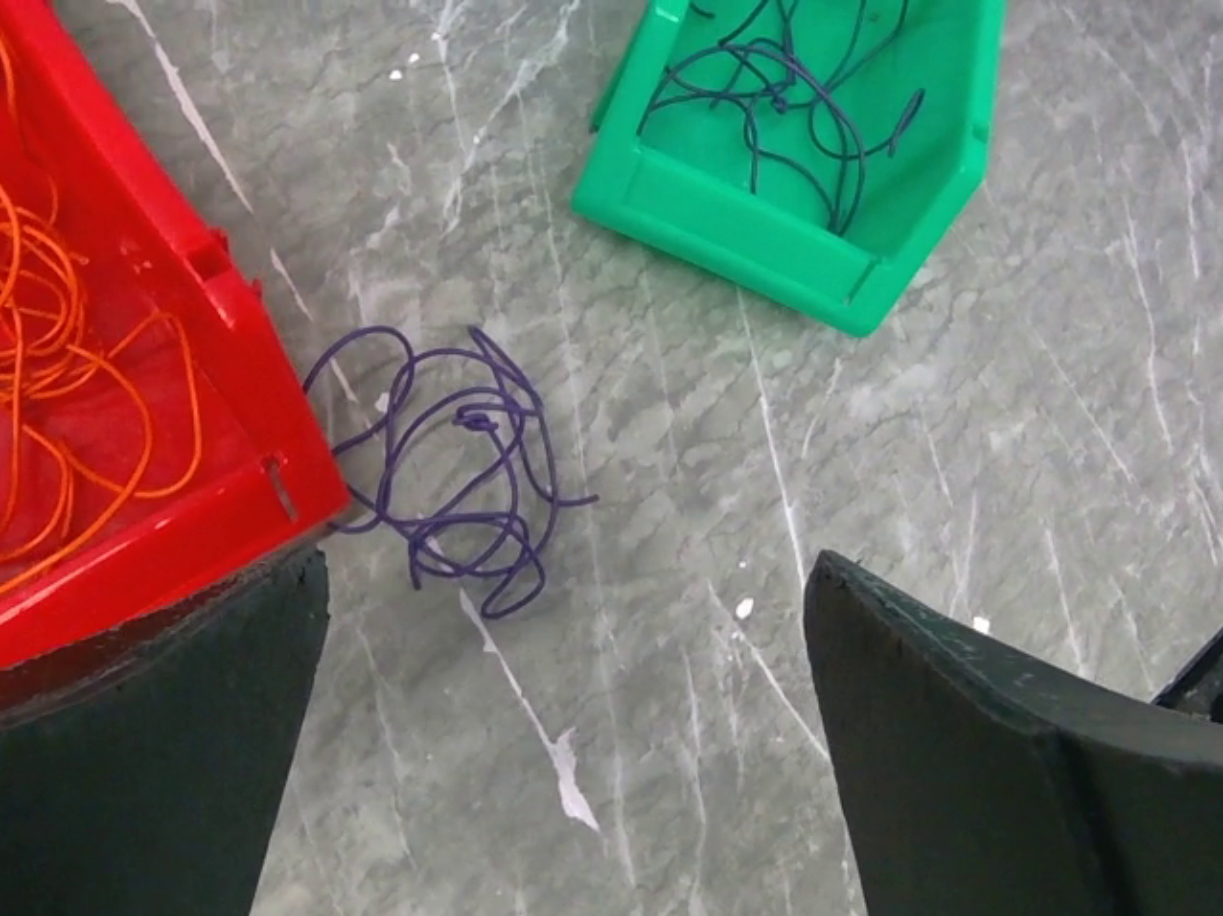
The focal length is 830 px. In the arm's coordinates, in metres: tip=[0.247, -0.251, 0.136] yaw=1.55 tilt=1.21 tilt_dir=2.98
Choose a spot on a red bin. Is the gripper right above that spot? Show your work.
Red bin: pixel (154, 556)
Where the gripper would land: (444, 625)
Offset right in the picture ~ -0.078 m
Offset up in the picture ~ 0.008 m
Picture right, in the arm's axes = (cos(yaw), sin(yaw)) = (cos(1.55), sin(1.55)) = (0.021, 1.000)
Picture up, in the arm's axes = (-sin(yaw), cos(yaw)) = (-1.000, 0.021)
Move = offset right * picture right + offset up * picture up = -0.078 * (0.021, 1.000) + 0.008 * (-1.000, 0.021) = (-0.010, -0.078) m
Target = tip + move = (0.247, -0.251) + (-0.010, -0.078) = (0.237, -0.329) m
Distance to move = sqrt((-0.010)**2 + (-0.078)**2) = 0.079 m
Lined up (within 0.02 m)? 0.079 >= 0.02, so no
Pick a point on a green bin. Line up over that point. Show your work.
Green bin: pixel (748, 221)
Where the gripper would land: (444, 625)
Offset right in the picture ~ 0.084 m
Offset up in the picture ~ 0.133 m
Picture right, in the arm's axes = (cos(yaw), sin(yaw)) = (cos(1.55), sin(1.55)) = (0.021, 1.000)
Picture up, in the arm's axes = (-sin(yaw), cos(yaw)) = (-1.000, 0.021)
Move = offset right * picture right + offset up * picture up = 0.084 * (0.021, 1.000) + 0.133 * (-1.000, 0.021) = (-0.131, 0.087) m
Target = tip + move = (0.247, -0.251) + (-0.131, 0.087) = (0.116, -0.164) m
Distance to move = sqrt((-0.131)**2 + 0.087**2) = 0.157 m
Lined up already (within 0.02 m)? 0.157 >= 0.02, so no
